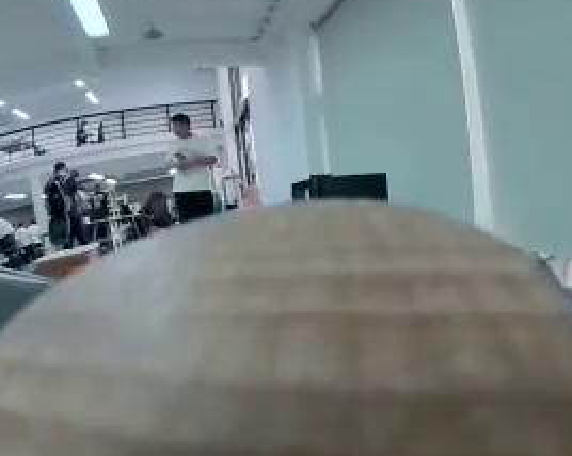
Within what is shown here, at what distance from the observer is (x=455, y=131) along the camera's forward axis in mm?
1553

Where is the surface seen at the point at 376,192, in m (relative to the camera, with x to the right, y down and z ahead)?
(0.447, -0.183, 1.557)

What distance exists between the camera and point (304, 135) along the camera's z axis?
3.153 meters

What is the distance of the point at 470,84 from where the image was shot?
138.8cm

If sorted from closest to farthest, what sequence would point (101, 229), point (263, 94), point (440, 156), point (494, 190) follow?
point (494, 190)
point (440, 156)
point (263, 94)
point (101, 229)

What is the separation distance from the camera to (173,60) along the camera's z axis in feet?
12.009

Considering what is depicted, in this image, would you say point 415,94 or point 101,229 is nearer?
point 415,94

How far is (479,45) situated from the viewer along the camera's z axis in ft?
4.212

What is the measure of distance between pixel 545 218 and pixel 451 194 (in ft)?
2.001

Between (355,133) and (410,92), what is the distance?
2.494ft

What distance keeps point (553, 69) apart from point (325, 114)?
2254 mm

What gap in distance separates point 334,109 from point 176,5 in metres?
1.856

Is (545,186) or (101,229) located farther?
(101,229)

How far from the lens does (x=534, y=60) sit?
1014 mm

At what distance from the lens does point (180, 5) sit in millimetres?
2865

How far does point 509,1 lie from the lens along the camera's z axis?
3.471 ft

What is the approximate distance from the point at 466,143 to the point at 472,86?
11.82 inches

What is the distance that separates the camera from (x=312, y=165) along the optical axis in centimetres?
314.9

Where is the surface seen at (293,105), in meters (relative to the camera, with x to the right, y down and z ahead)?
(0.050, -1.282, 3.313)

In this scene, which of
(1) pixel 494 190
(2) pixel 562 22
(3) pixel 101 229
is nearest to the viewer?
(2) pixel 562 22

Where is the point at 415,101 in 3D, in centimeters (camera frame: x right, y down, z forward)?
(76.3, -80.6, 181.7)

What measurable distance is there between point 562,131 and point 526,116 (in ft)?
0.644

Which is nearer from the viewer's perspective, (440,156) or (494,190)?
(494,190)
